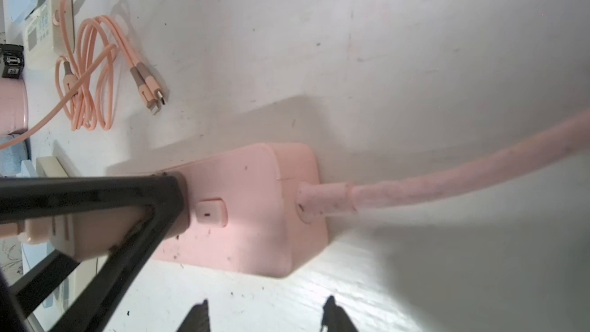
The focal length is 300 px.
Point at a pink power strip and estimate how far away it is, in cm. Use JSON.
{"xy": [249, 233], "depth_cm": 10.9}
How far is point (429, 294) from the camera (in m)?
0.096
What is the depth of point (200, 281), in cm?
18.3
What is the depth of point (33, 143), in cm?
47.8
